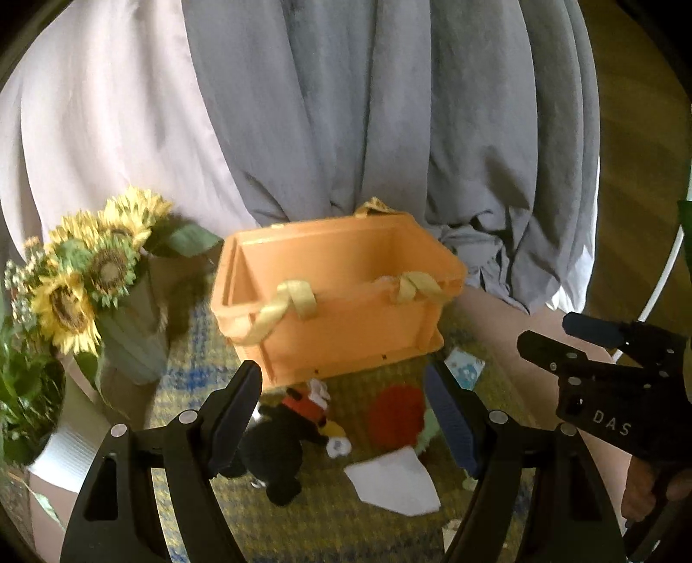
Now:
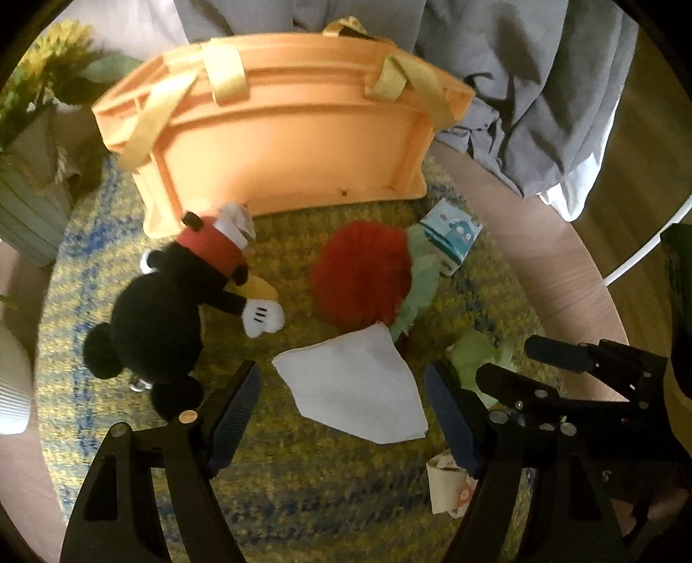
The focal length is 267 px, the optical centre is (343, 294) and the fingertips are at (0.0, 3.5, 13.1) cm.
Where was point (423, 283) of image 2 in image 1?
[431, 423]
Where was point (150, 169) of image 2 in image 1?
[252, 349]
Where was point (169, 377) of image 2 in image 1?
[279, 480]
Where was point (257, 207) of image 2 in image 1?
[326, 372]
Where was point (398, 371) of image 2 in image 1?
[419, 473]
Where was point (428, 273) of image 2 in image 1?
[434, 416]
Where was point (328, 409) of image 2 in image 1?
[376, 495]
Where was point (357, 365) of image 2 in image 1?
[394, 470]
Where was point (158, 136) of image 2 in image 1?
[264, 337]
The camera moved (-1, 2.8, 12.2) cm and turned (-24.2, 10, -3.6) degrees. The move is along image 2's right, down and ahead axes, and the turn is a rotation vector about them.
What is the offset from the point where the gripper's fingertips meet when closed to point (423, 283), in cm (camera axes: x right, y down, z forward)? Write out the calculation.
Same point in image 1: (431, 423)
Lens distortion: too large to triangulate
Depth ≈ 14.8 cm
Right of the camera ≈ 4.6 cm
Down from the camera ≈ -0.6 cm
Offset = (right, down, depth) - fingertips = (4.6, -0.6, 14.8) - (0.0, 3.5, 13.1) = (4.6, -4.1, 1.7) cm
Would the fingertips close on that exact spot? no
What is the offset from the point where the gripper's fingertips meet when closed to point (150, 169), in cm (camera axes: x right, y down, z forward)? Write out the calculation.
Same point in image 1: (252, 349)
Lens distortion: too large to triangulate
Depth ≈ 13.8 cm
Right of the camera ≈ -13.9 cm
Down from the camera ≈ -9.0 cm
Offset = (right, down, depth) - fingertips = (-13.9, -9.0, 13.8) - (0.0, 3.5, 13.1) = (-13.9, -12.5, 0.7) cm
Would the fingertips close on that exact spot? no
